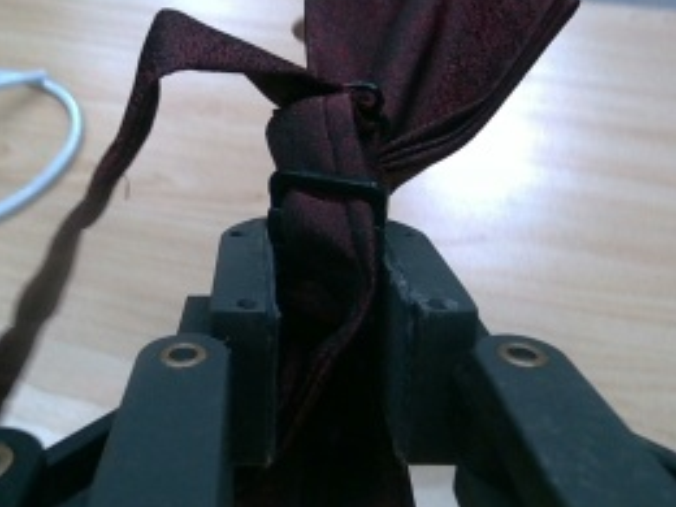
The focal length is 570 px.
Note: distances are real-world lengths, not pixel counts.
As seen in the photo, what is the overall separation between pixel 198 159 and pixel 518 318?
158 millimetres

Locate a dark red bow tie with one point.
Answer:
[414, 45]

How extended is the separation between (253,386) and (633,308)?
196 millimetres

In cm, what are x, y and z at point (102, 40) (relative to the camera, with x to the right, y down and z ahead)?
(-14.8, -13.5, 33.8)

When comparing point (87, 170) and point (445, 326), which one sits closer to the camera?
point (445, 326)

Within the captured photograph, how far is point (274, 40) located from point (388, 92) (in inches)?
10.33

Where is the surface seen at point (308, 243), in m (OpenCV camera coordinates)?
(-0.005, -0.002, 0.094)

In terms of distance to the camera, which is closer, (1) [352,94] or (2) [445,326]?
(2) [445,326]

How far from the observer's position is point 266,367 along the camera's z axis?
7.5 cm

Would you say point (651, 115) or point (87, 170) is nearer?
point (87, 170)

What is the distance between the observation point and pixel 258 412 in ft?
0.247

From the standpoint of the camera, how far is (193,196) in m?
0.250

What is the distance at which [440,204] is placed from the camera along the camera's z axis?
0.846 ft

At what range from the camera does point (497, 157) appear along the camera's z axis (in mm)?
281

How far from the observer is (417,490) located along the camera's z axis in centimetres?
18.1

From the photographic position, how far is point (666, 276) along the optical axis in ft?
0.785

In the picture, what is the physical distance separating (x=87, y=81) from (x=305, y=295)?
275mm

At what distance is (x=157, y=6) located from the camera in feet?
1.216
